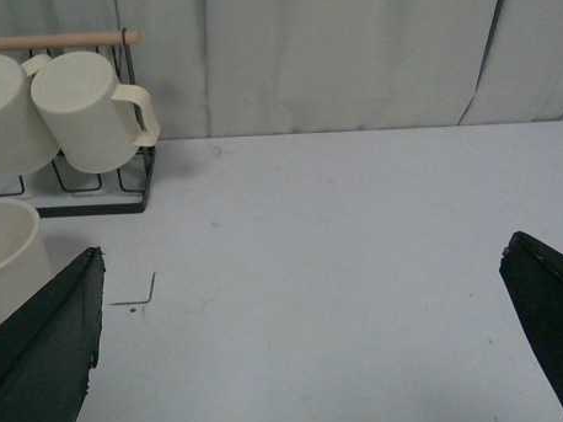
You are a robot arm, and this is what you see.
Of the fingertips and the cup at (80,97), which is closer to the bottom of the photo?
The fingertips
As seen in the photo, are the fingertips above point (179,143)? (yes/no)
No
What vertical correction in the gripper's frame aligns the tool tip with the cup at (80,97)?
Down: 11.0 centimetres
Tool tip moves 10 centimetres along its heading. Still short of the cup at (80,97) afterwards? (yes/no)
Yes
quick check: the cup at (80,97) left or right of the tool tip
Left
